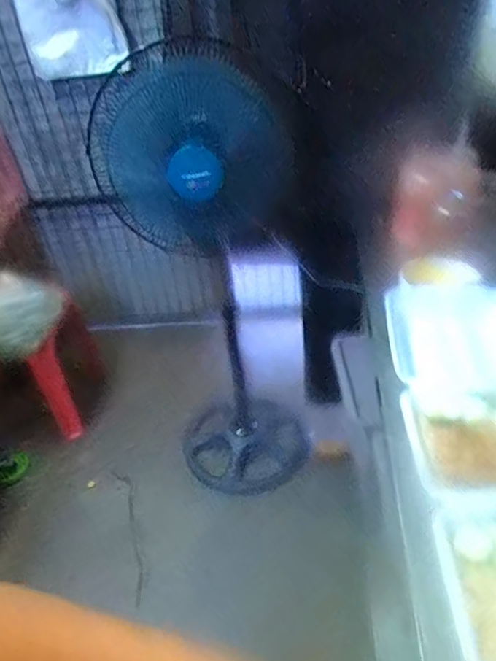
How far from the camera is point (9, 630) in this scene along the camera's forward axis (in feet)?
1.042

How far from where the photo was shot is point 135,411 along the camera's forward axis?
1.662 metres

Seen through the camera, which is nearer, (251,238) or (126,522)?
(251,238)

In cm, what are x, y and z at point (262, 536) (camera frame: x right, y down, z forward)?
(4.1, 56.6, 136.4)

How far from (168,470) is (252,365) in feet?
1.717

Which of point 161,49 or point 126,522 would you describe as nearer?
point 161,49

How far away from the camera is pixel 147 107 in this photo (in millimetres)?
1056

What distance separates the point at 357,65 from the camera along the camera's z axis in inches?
39.84

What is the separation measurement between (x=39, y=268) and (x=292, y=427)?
4.315 feet

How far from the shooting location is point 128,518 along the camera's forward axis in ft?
4.847

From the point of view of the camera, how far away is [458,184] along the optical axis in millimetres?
884

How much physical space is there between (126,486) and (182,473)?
0.177 metres

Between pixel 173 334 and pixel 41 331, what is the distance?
48.7 centimetres

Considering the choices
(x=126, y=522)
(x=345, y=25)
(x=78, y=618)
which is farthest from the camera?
(x=126, y=522)

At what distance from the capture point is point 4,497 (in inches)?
59.14

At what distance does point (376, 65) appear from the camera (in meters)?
1.012

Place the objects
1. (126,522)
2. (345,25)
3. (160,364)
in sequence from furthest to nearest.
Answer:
(160,364) → (126,522) → (345,25)

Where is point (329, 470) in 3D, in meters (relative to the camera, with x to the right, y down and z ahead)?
(0.236, 0.408, 1.442)

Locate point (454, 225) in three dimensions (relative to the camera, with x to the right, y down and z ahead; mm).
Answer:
(366, -187, 882)

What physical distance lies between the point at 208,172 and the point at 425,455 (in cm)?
66.4

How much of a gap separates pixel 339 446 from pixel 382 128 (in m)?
0.881

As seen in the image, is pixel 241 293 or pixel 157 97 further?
pixel 241 293

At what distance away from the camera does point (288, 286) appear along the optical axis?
184.0cm
